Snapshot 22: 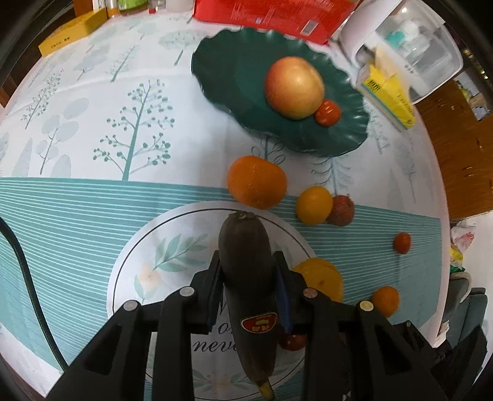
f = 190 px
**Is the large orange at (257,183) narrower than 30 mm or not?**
No.

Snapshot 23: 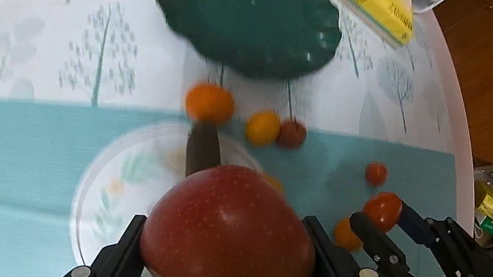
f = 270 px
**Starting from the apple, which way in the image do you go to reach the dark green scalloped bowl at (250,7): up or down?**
Up.

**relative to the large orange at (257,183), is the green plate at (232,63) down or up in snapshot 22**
Up.

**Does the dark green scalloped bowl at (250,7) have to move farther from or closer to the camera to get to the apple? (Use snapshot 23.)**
Closer.

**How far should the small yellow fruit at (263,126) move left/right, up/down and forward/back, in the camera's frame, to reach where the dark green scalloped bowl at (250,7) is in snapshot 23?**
2 mm left; 157 mm up; 51 mm forward.

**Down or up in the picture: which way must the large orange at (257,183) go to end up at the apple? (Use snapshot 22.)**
Up.

